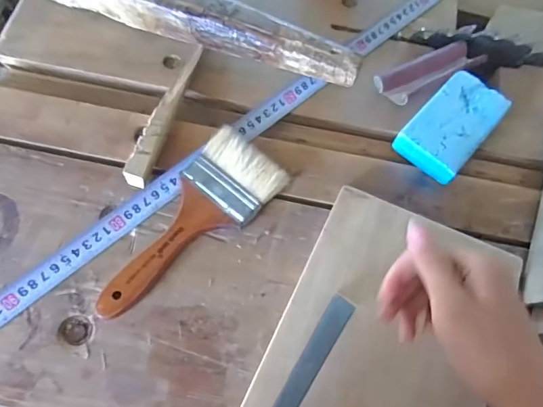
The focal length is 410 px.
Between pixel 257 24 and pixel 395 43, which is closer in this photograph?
pixel 257 24

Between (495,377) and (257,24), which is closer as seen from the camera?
(495,377)

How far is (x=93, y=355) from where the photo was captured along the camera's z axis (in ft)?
1.041

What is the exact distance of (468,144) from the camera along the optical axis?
1.196 feet

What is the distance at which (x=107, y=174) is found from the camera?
37.2 centimetres

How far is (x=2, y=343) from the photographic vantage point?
1.043ft

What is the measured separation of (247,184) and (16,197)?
20.0 centimetres

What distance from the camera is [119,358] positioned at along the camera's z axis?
0.318m

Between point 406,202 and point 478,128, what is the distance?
0.302ft

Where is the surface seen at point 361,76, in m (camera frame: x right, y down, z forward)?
(0.091, -0.128, 0.416)

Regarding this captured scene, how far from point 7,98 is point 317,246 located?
0.324m

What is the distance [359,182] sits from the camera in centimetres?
37.8

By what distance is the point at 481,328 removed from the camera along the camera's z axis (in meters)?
0.234

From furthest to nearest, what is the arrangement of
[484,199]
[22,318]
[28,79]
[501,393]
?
[28,79] > [484,199] > [22,318] > [501,393]

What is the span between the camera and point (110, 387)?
31.1cm

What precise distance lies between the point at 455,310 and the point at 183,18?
1.102ft

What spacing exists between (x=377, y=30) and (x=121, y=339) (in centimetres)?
38.8

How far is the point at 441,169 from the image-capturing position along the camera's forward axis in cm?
35.9

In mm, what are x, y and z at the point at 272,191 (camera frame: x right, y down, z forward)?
(1, -10, 360)

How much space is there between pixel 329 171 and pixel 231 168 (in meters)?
0.091

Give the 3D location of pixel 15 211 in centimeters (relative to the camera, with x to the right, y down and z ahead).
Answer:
(-21.9, 0.7, 35.4)

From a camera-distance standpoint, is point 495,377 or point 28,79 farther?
point 28,79

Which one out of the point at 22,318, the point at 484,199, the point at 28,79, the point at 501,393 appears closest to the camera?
the point at 501,393
